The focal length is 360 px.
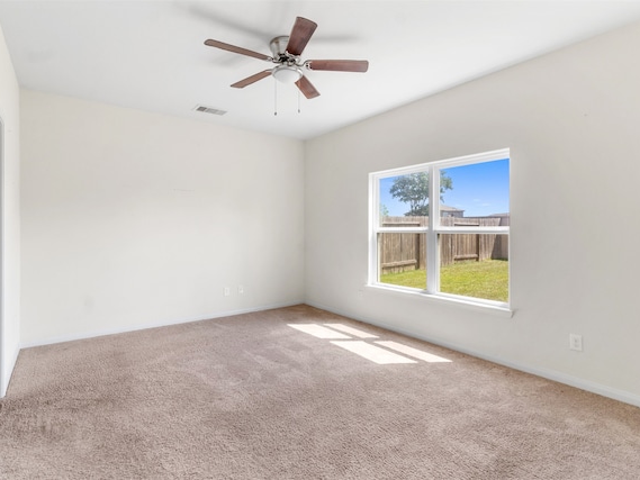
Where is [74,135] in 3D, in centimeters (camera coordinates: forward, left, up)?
(398, 271, 116)

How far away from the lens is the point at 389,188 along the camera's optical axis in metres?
4.62

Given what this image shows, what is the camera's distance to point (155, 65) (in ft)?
10.4

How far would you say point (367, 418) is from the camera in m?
2.36

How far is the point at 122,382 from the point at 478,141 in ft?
12.5

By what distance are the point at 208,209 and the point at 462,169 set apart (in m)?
3.25

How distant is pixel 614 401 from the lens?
2569mm

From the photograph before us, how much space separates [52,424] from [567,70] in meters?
4.47

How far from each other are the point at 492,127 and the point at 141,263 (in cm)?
418

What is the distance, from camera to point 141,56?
9.83 ft

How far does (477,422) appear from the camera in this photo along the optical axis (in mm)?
2303

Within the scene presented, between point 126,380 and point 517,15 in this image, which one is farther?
point 126,380

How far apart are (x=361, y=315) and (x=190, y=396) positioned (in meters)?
2.63

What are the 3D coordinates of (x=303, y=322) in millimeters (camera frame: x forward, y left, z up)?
(4754, 222, -1087)

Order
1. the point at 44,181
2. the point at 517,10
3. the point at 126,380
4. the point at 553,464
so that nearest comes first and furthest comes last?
the point at 553,464 < the point at 517,10 < the point at 126,380 < the point at 44,181

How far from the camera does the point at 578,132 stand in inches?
110

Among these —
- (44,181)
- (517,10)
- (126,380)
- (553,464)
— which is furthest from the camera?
(44,181)

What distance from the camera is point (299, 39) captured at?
92.7 inches

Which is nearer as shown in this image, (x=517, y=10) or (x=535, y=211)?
(x=517, y=10)

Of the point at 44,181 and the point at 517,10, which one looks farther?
the point at 44,181

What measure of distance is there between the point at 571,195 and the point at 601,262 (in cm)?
56

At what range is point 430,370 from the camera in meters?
3.15

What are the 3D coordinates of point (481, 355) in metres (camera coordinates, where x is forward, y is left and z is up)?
(3.42, -1.55, -1.11)
